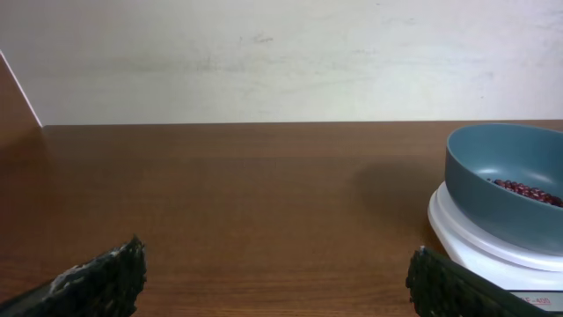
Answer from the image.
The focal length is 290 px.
The horizontal offset in the image from the tool tip to the scale near (524, 271) is 22.2 centimetres right.
To be level with the scale near (524, 271), the gripper must still advance 11.6 centimetres.
Relative to the end effector, the bowl near (497, 151) falls on the right.
From the lens, the bowl near (497, 151) is about 34.3 centimetres away.
From the wrist cam's viewpoint, getting the tool on the scale near (524, 271) means going down.
